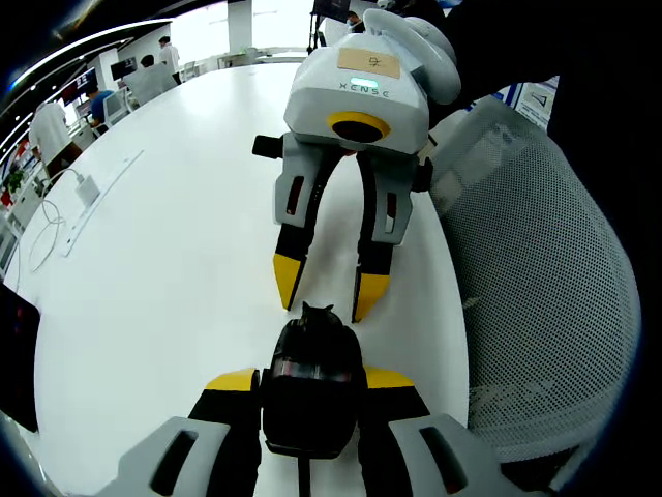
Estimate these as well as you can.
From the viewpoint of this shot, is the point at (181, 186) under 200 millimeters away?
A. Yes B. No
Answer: B
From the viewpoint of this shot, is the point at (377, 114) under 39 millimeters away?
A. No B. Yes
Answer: A
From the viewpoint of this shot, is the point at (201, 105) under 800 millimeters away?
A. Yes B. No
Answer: A
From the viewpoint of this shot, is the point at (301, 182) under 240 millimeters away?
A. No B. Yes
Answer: B
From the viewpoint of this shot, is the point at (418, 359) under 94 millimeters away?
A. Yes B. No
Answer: B
